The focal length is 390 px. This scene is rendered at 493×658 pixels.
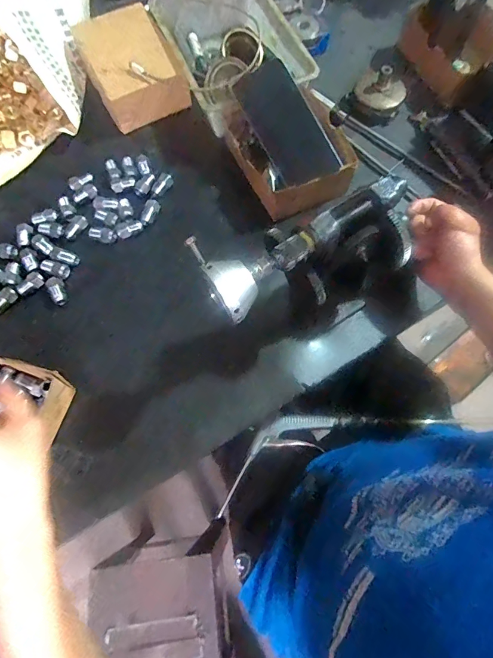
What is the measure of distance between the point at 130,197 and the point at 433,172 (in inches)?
16.97

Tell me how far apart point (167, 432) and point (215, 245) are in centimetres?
24.0

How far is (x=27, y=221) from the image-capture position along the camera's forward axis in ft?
1.693

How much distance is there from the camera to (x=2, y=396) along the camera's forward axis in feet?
0.938

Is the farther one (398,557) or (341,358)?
(341,358)

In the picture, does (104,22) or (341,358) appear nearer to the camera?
(341,358)

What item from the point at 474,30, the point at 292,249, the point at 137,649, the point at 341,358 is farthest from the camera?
the point at 474,30

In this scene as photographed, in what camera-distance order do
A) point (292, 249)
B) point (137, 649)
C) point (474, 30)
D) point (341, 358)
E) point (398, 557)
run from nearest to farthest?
point (398, 557) → point (292, 249) → point (341, 358) → point (137, 649) → point (474, 30)

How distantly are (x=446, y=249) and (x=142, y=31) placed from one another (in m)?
0.532

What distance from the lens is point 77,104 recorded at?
1.869 feet

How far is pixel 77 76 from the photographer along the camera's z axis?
60.3cm

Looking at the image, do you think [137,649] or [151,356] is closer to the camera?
[151,356]

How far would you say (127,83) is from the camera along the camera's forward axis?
0.536 m

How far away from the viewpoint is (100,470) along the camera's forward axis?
16.47 inches

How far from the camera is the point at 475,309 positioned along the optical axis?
1.375 ft

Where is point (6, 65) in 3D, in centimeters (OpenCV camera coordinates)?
(-36.7, -40.4, 59.1)

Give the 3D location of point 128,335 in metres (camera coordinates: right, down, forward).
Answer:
(-0.146, 0.008, 0.475)

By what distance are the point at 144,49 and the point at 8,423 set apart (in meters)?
0.547

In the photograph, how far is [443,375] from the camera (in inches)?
41.22

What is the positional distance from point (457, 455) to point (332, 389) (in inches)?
10.61

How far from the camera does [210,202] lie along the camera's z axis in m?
0.538

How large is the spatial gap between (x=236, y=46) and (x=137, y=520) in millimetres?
972

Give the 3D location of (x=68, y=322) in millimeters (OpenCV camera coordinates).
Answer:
(-218, -8, 472)
